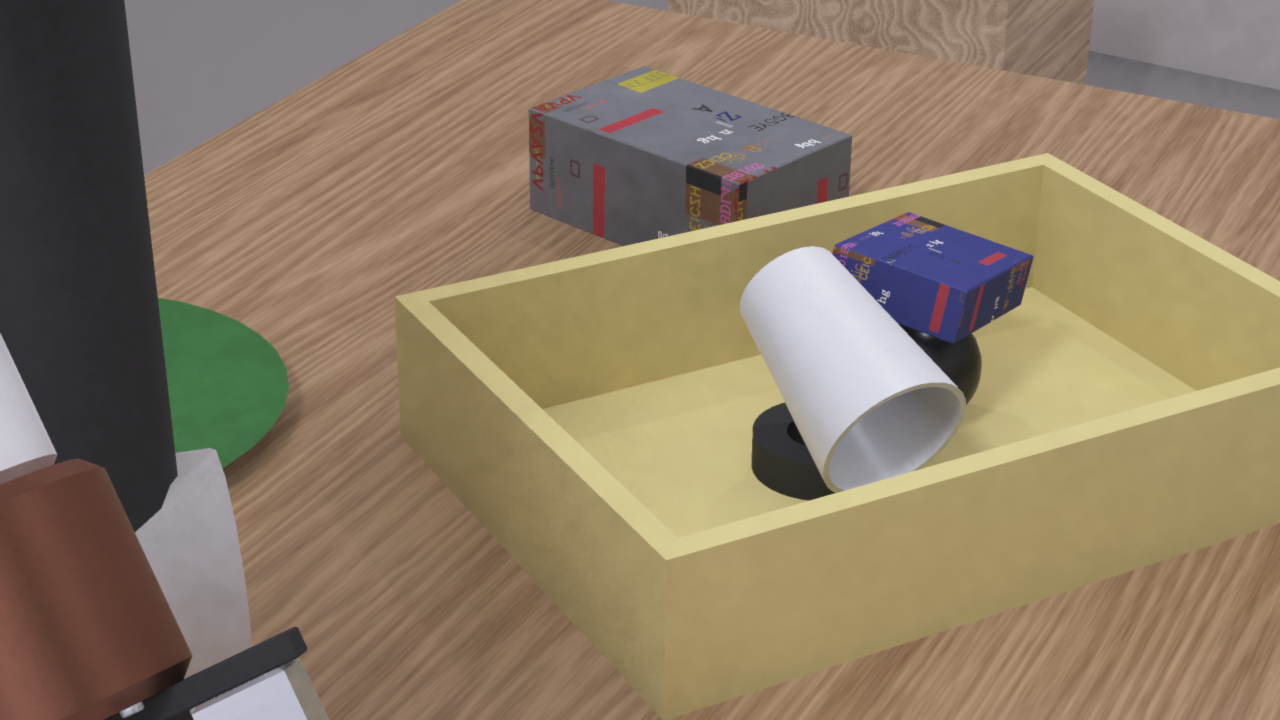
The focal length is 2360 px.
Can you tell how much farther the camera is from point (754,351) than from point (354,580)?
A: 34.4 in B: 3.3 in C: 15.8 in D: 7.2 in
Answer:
D
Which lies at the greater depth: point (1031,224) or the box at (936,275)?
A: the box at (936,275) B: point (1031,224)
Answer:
B
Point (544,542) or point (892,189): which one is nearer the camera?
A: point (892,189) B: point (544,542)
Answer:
B
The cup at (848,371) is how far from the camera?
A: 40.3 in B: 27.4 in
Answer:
A
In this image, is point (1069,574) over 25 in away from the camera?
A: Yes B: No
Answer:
A
